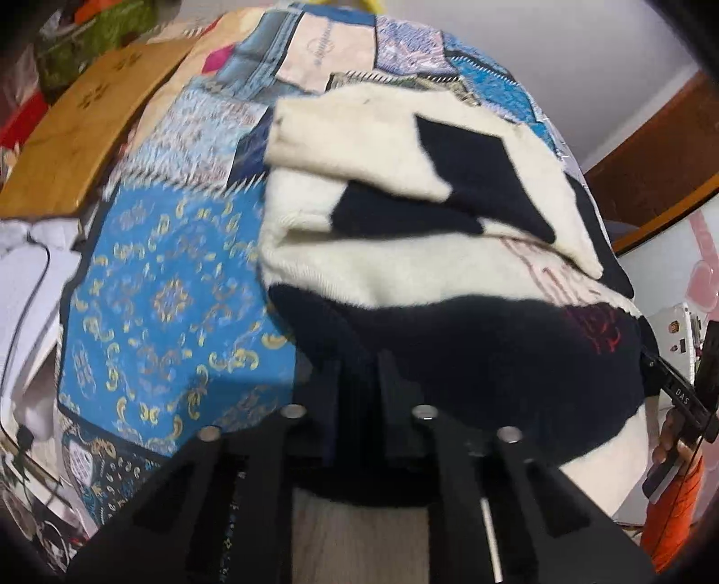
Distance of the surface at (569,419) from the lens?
The camera is 0.105 metres from the surface at (569,419).
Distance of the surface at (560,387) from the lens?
The camera is 0.113 metres from the surface at (560,387).
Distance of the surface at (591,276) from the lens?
The camera is 0.201 metres from the surface at (591,276).
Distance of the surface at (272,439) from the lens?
The camera is 0.065 metres from the surface at (272,439).
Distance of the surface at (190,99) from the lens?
The camera is 0.206 metres from the surface at (190,99).
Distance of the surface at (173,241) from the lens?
The camera is 0.176 metres from the surface at (173,241).
